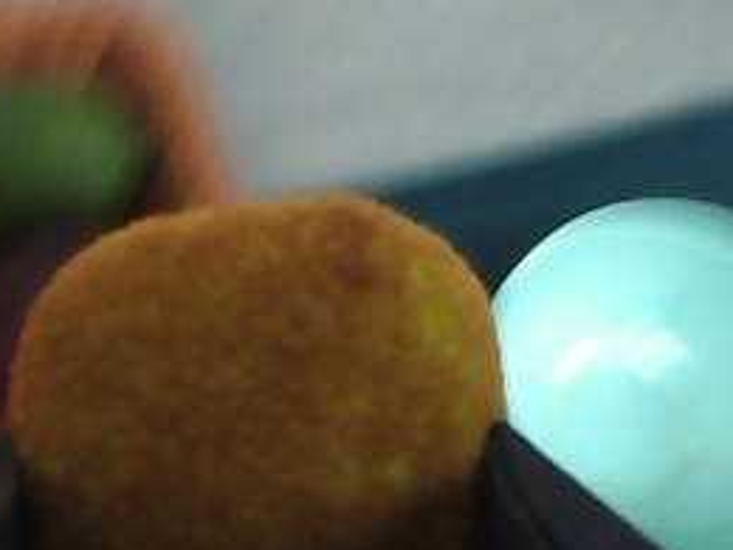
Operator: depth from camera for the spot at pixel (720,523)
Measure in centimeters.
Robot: About 42.3 centimeters.
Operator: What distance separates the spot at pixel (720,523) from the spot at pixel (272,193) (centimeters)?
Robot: About 18.4 centimeters.
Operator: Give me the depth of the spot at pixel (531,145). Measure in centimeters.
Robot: About 49.5 centimeters.
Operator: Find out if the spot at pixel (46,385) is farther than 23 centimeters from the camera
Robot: No.
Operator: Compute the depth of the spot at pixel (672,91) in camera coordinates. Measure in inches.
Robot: About 20.4 inches.
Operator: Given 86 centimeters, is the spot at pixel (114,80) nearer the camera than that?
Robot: Yes.
